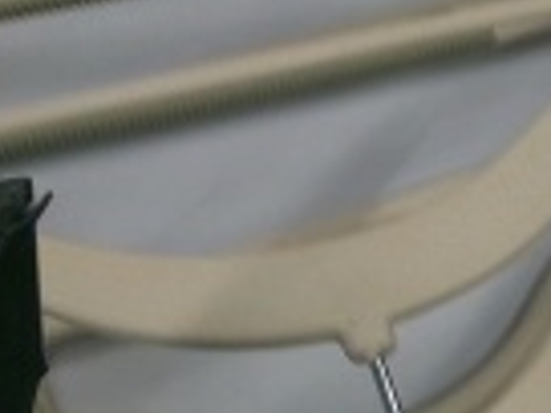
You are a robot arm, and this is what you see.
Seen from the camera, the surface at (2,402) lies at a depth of 8 cm.
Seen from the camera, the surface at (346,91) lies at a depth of 25 cm.
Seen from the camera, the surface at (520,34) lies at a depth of 26 cm.
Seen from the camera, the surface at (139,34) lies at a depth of 25 cm.
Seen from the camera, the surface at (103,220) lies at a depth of 22 cm.
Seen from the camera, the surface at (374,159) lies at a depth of 24 cm.
